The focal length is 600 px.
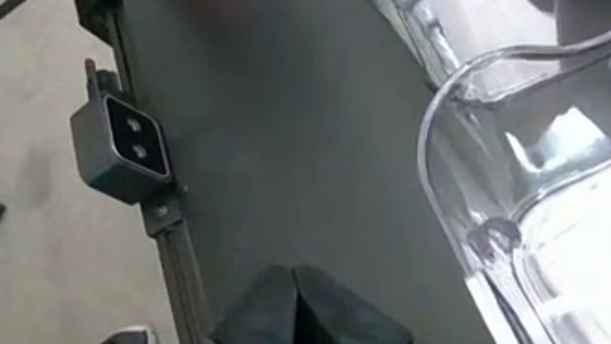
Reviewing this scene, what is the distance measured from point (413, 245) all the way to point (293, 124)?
0.089m

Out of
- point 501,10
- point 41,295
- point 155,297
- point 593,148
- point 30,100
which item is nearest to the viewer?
point 593,148

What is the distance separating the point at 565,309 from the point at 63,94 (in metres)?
1.630

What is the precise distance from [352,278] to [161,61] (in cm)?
18.6

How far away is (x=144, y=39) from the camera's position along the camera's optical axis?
0.376 meters

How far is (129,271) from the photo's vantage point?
4.284 ft

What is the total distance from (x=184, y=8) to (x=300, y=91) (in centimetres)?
11.1

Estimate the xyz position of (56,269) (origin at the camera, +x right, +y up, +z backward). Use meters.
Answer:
(-0.616, -0.240, -1.405)

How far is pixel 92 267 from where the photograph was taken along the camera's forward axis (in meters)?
1.359

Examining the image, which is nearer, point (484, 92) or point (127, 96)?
point (484, 92)

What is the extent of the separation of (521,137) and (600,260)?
0.058 m

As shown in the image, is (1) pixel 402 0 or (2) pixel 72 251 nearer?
(1) pixel 402 0

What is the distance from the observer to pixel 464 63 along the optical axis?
0.934 ft

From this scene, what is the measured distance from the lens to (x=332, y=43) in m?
0.317

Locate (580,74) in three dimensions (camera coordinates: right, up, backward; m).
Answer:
(0.113, 0.041, -0.263)

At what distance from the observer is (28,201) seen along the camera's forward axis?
5.032 ft

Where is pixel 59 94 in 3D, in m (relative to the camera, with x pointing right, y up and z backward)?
(-0.707, 0.222, -1.643)

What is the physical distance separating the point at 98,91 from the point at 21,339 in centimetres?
128.3

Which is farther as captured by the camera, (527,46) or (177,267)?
(177,267)

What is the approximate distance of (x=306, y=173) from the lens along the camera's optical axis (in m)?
0.296

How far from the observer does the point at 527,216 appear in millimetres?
251

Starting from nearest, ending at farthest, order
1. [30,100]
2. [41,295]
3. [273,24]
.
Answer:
[273,24], [41,295], [30,100]

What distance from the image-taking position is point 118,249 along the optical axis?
1346 mm
